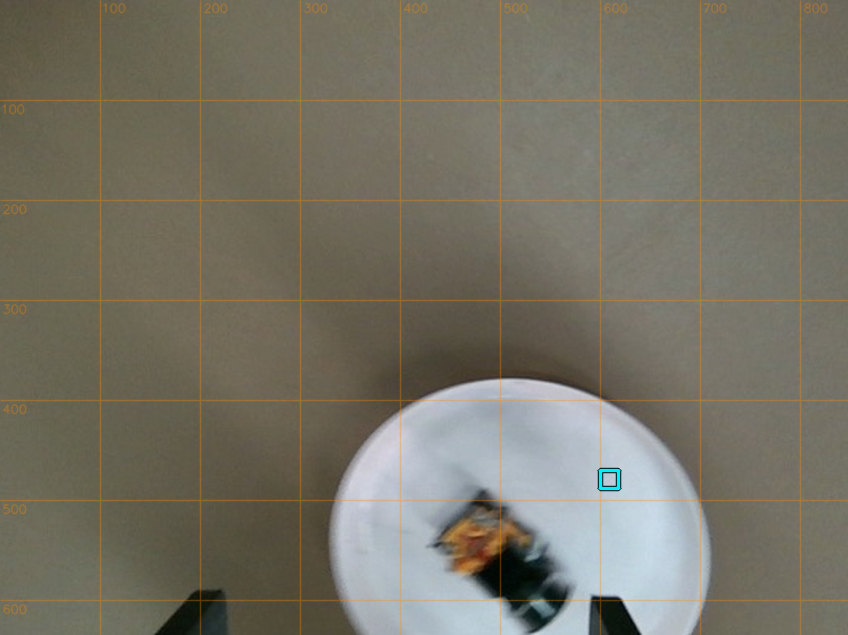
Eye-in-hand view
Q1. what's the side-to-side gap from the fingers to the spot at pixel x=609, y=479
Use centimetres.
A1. right by 8.9

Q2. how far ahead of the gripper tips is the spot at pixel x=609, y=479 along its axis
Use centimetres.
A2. 14.2

